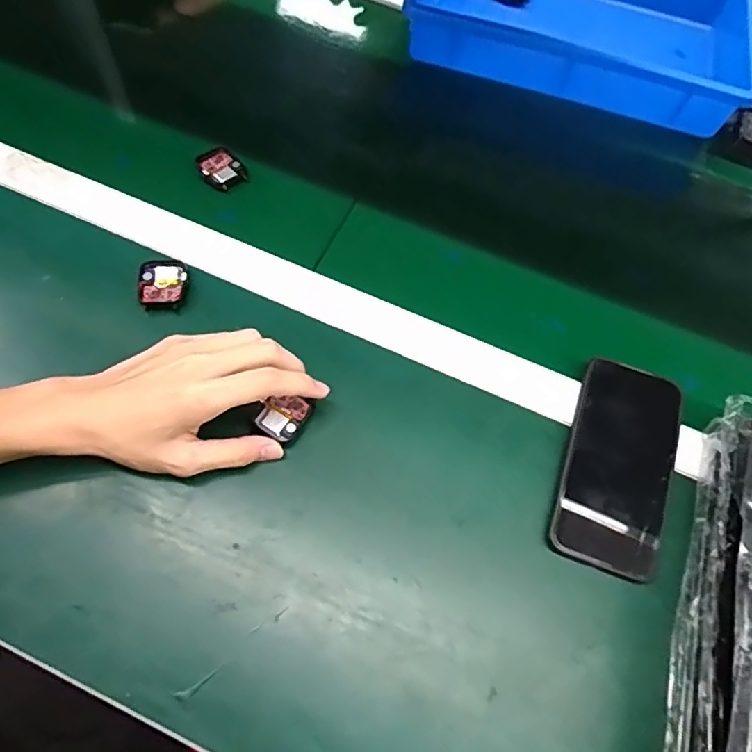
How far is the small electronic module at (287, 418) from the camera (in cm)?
42.3
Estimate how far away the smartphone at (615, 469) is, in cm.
42.1
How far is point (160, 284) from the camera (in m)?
0.463
